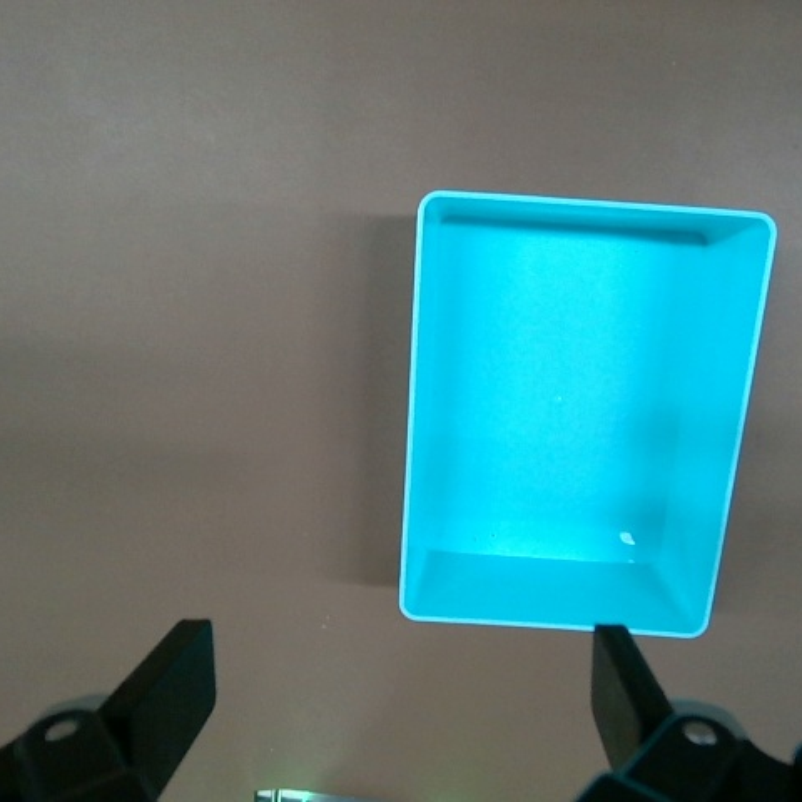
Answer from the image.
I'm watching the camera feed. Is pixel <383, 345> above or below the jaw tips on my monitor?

Pixel <383, 345> appears above the jaw tips in the shot.

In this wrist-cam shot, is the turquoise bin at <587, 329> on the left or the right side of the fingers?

From what I can see, right.

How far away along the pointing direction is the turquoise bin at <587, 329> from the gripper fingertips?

Estimated 39.5 centimetres.

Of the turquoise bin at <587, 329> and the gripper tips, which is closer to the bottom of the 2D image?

The gripper tips are nearer the bottom of the 2D image than the turquoise bin at <587, 329>.

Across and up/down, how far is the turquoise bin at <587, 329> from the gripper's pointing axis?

You'd move 12.9 centimetres right and 7.7 centimetres up.

